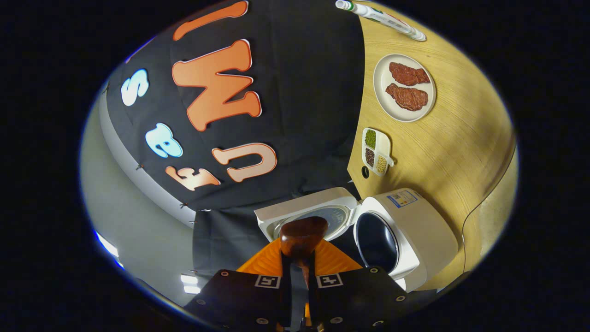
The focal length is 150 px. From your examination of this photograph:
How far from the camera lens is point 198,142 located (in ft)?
1.907

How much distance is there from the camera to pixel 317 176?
100.2 centimetres

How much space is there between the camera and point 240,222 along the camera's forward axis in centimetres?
115.4

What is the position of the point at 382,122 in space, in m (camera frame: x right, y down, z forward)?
(0.276, -0.169, 0.397)

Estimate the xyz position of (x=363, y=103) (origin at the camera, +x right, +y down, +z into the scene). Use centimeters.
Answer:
(25.6, -28.1, 47.0)

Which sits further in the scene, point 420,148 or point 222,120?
point 222,120

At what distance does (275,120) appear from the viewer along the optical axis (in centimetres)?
58.6

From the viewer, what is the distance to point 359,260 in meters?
0.745

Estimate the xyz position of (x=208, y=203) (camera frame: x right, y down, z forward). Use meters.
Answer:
(-0.673, 0.293, 0.966)

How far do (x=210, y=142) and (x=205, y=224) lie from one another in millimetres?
1007

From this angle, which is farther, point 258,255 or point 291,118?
point 291,118

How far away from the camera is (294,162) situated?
32.45 inches

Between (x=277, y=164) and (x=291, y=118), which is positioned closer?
(x=291, y=118)

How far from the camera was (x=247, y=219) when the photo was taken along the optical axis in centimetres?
118.2

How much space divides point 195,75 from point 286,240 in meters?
0.613

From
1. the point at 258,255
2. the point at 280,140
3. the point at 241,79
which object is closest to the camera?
the point at 258,255

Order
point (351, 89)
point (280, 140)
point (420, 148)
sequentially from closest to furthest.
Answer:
point (420, 148)
point (351, 89)
point (280, 140)

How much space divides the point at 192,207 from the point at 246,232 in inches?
20.54

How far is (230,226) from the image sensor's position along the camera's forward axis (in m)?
1.124

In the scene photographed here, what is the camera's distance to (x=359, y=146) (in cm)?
61.0

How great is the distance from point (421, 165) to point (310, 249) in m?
0.354

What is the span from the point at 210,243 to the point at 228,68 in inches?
55.40

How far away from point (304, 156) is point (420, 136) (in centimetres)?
60.7
